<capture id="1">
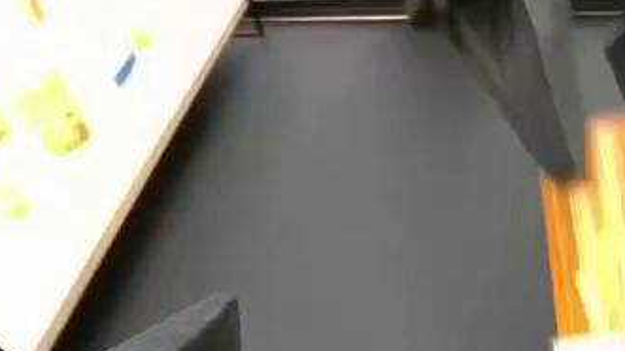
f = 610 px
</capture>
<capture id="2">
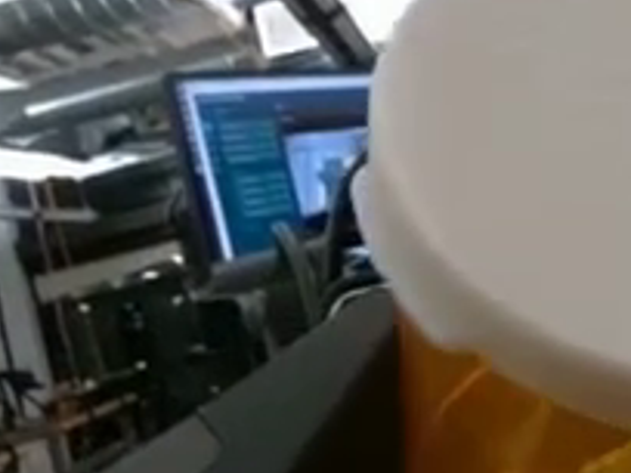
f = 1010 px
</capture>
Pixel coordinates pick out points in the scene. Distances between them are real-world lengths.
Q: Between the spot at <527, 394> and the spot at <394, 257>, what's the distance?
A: 1.3 cm
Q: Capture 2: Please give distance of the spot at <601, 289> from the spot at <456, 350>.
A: 1.2 cm
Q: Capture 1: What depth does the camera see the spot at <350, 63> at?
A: 55.5 cm
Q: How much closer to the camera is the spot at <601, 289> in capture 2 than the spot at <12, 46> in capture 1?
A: 44.6 cm
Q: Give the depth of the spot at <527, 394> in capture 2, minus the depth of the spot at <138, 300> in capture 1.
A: -34.9 cm
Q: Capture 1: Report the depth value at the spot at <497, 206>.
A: 40.7 cm
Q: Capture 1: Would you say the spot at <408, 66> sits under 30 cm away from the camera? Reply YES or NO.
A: NO
